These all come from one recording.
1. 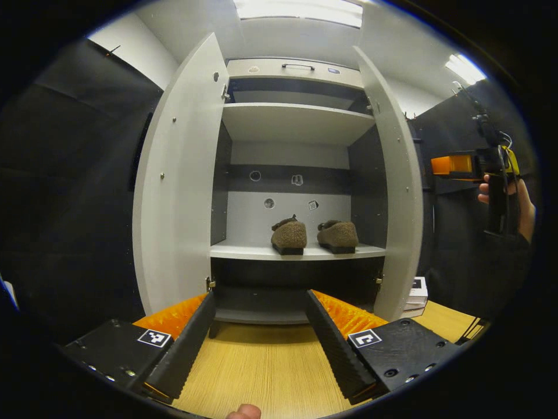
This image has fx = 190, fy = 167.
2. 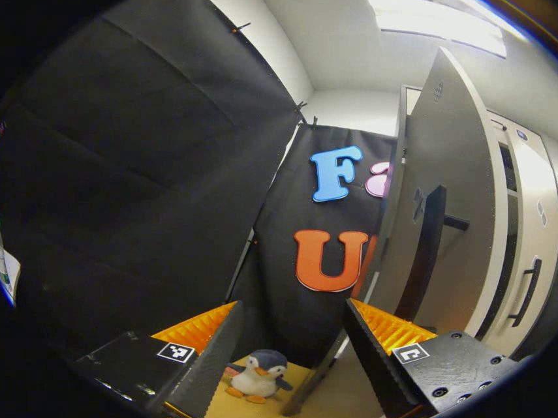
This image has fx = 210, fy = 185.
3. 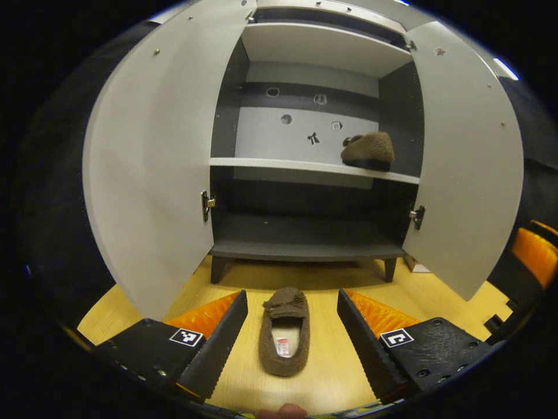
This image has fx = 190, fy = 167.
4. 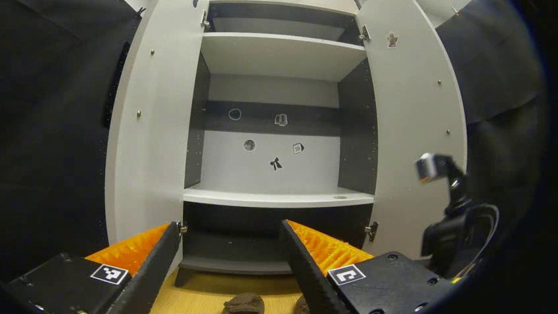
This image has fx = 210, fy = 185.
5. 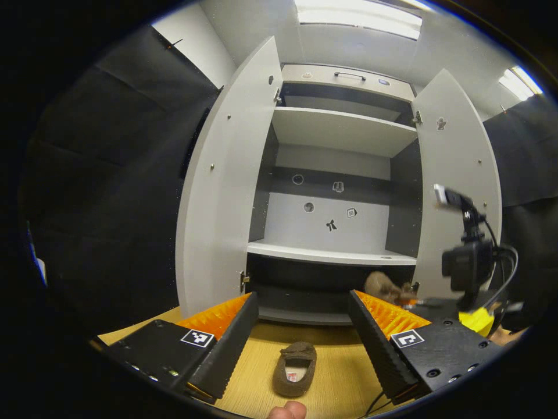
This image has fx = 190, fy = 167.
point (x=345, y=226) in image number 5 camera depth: 72cm
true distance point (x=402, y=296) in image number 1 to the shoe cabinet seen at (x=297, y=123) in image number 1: 63cm
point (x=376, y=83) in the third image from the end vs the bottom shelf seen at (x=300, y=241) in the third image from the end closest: the bottom shelf seen at (x=300, y=241) in the third image from the end
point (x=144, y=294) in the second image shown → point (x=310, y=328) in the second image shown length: 72cm
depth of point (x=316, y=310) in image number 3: 33cm
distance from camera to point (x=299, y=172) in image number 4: 78cm
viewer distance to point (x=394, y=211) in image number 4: 41cm
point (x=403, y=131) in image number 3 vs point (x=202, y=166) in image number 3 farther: point (x=403, y=131) in image number 3
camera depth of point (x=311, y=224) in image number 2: 100cm
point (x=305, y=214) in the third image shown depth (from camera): 62cm
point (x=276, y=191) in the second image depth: 109cm
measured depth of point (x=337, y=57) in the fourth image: 60cm
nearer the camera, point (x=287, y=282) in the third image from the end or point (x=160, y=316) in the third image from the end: point (x=160, y=316) in the third image from the end
